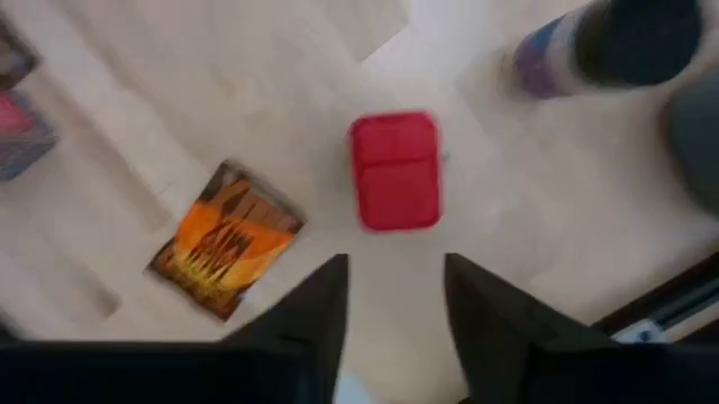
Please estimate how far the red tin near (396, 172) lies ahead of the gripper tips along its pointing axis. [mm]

94 mm

